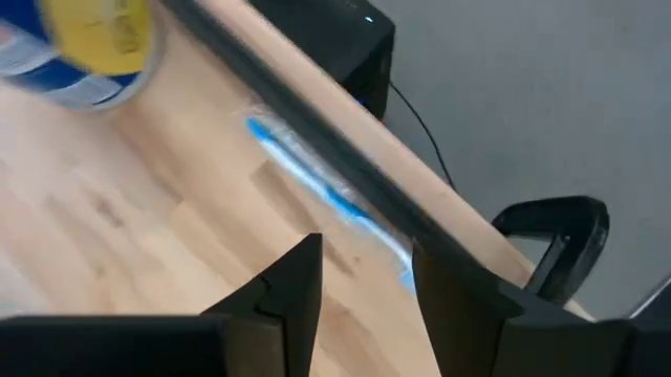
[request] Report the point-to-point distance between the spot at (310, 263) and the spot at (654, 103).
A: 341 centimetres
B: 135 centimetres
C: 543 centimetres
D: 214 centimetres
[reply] B
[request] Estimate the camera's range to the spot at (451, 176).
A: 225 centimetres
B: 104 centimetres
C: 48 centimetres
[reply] B
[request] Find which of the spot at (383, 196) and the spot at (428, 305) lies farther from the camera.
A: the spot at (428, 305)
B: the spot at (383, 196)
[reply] B
